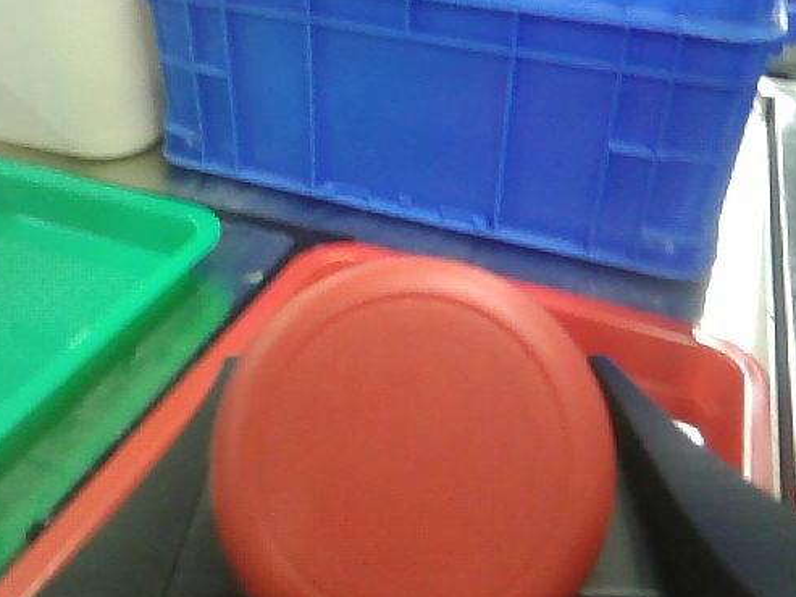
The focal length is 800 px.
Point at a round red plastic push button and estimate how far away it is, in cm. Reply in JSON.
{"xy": [414, 442], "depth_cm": 7.9}
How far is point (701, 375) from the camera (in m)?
0.413
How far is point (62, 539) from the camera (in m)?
0.306
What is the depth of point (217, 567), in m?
0.078
